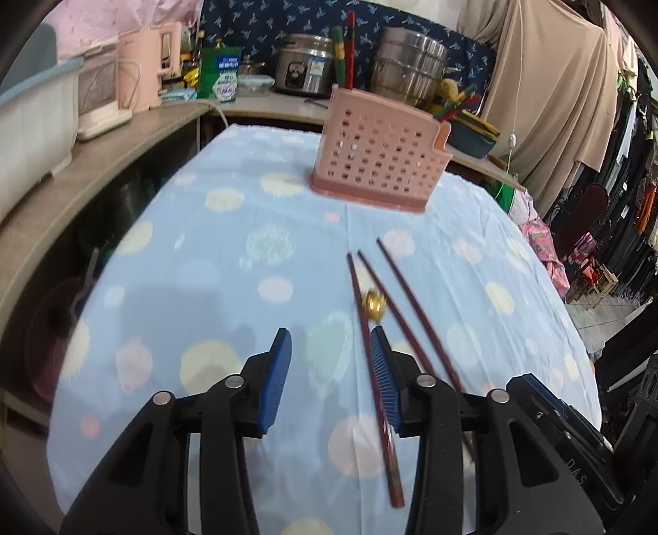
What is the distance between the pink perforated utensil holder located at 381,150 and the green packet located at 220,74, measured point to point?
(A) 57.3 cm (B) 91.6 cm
A
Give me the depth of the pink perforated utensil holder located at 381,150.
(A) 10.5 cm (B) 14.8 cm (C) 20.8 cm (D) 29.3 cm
D
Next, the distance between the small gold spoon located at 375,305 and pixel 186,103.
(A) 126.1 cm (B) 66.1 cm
B
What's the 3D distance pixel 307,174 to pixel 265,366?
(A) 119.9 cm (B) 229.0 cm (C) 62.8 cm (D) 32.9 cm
D
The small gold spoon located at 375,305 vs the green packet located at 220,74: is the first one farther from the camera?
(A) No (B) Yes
A
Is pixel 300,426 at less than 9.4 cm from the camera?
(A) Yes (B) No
B
